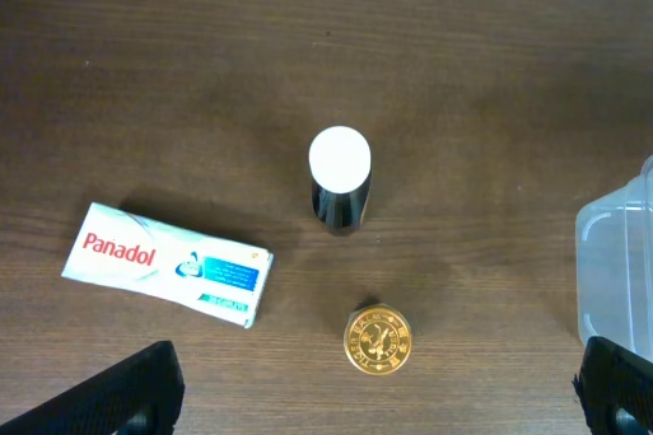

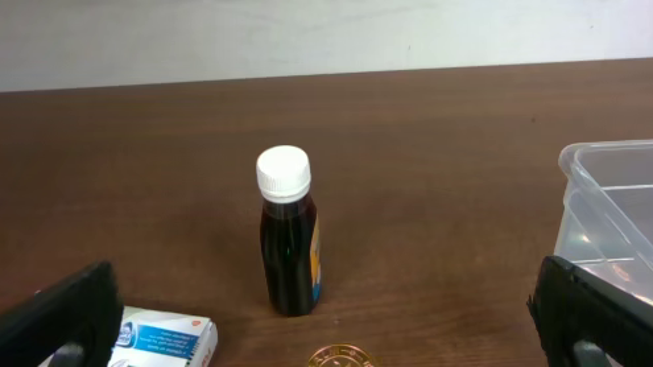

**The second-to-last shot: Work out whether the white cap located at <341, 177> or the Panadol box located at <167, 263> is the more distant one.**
The Panadol box.

